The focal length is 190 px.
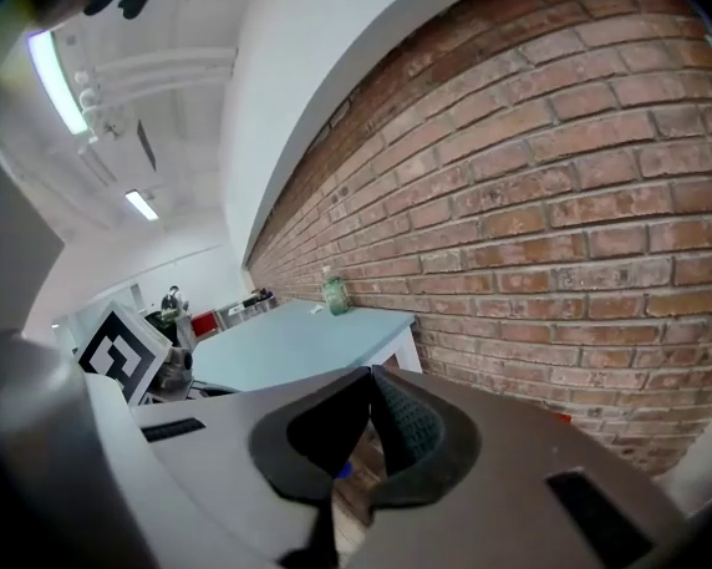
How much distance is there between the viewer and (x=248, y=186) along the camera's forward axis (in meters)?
1.14

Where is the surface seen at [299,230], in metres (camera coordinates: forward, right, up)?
(1.022, -0.325, 0.301)

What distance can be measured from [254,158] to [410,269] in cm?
103.9

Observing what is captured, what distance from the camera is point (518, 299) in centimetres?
31.4

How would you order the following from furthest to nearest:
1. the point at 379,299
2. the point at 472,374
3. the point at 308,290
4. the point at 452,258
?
the point at 308,290, the point at 379,299, the point at 472,374, the point at 452,258

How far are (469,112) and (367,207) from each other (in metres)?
0.38

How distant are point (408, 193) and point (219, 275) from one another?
15.572ft

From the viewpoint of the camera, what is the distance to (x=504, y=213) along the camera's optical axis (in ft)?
0.92

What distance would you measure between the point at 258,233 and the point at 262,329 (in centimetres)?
120.3

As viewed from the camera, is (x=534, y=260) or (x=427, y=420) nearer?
(x=427, y=420)

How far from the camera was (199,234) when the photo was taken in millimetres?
3574

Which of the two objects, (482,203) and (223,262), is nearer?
(482,203)

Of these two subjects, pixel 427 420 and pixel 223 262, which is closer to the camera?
pixel 427 420

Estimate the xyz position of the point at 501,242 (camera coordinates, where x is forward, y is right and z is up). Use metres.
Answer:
(0.308, 0.288, 0.081)

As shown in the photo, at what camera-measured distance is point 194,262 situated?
3.55 metres

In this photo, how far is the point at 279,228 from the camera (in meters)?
1.30

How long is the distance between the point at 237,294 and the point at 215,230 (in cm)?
157.8

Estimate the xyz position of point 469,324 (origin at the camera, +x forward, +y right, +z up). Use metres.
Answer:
(0.427, 0.287, -0.105)

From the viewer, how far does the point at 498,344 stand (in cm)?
37.9

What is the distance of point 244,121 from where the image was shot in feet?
2.75

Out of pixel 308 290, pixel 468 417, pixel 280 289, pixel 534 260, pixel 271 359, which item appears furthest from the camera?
pixel 280 289

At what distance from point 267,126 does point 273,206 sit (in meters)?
0.59

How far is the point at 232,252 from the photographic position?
399.6cm
